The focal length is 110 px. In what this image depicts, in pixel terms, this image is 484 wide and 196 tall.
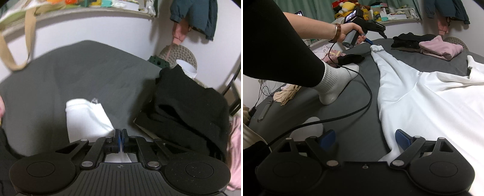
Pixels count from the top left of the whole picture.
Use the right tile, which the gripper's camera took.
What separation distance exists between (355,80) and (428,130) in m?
0.282

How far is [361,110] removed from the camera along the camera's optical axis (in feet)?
0.828

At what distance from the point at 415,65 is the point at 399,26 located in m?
0.946

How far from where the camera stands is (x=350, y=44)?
1.030 ft

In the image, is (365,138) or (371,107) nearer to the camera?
(365,138)

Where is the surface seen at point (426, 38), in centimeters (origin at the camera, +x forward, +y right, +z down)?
(40.7, 28.3, -31.6)

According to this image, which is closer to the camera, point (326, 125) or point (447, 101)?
point (447, 101)

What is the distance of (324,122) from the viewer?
25.3 centimetres

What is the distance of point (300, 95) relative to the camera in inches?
16.11

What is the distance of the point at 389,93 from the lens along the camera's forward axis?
0.770 feet

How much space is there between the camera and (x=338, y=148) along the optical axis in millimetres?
196

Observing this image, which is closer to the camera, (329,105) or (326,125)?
(326,125)

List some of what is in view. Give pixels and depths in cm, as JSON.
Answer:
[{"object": "bed", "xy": [360, 120], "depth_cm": 23.1}, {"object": "garment", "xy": [431, 105], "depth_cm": 17.7}]

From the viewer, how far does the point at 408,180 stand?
4.4 cm

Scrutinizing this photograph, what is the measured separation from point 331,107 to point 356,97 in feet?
0.234

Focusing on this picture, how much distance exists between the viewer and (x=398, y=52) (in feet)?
1.507

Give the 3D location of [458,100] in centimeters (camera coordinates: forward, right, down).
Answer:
(16.2, 17.7, -1.2)

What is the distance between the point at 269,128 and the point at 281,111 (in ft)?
0.289
